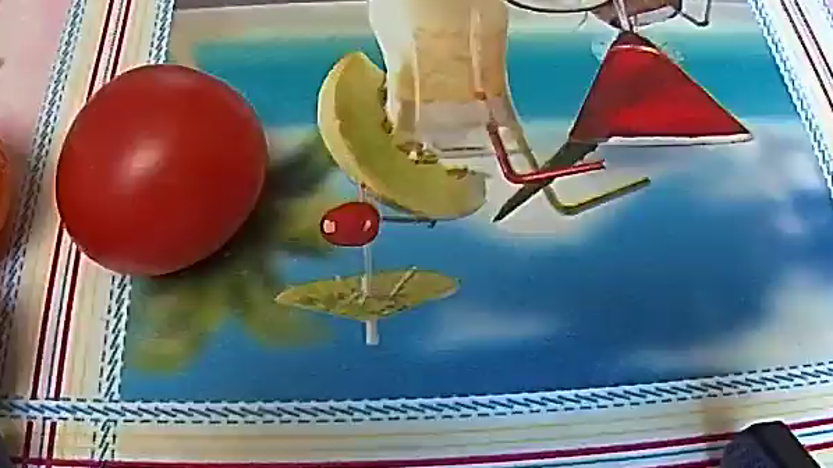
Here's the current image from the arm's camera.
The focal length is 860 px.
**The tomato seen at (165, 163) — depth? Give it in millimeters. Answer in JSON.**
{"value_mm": 115}

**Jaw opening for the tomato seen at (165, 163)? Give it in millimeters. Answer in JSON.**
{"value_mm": 31}

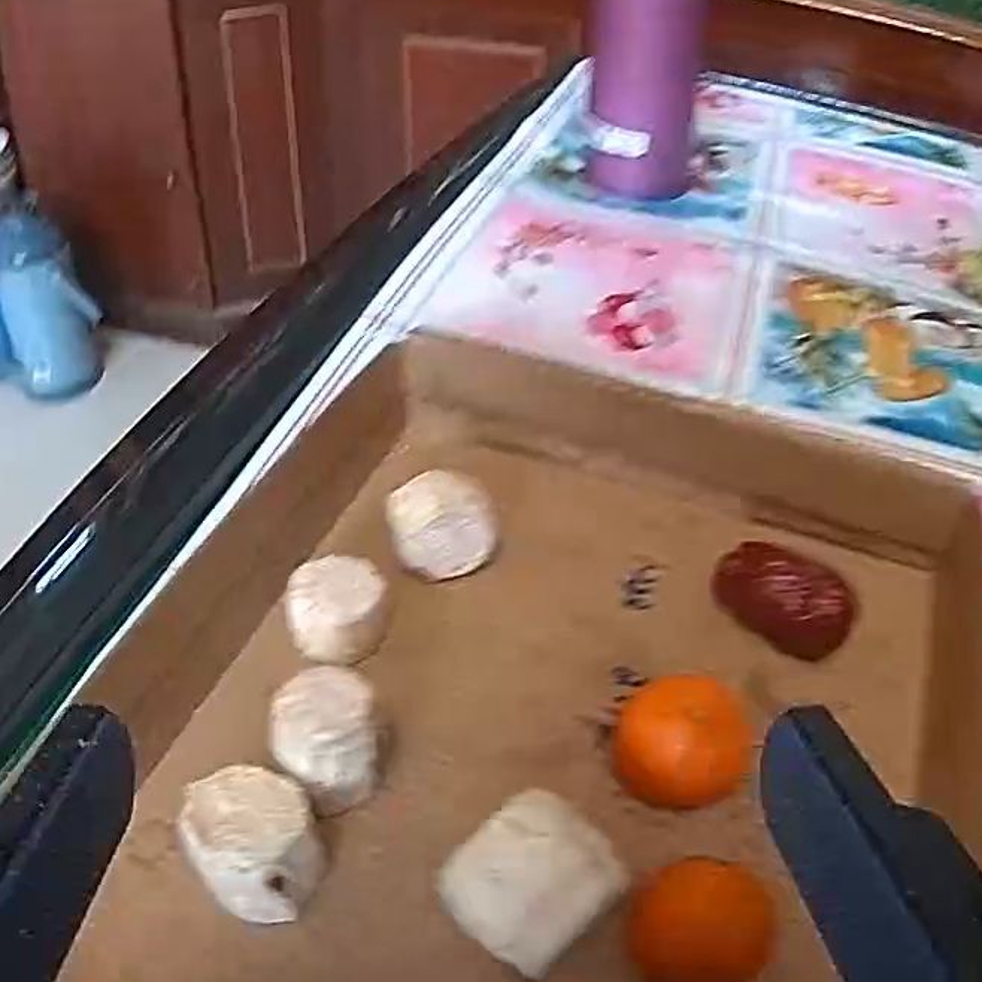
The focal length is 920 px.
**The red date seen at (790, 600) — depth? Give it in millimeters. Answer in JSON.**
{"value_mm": 243}

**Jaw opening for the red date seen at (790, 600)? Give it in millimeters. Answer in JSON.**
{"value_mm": 26}

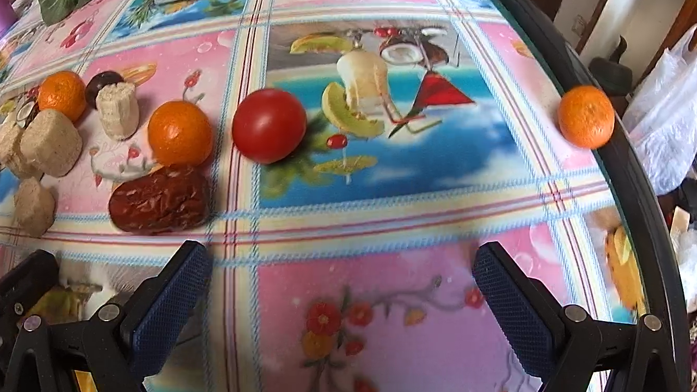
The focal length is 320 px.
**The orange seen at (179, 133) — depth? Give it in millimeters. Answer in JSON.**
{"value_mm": 115}

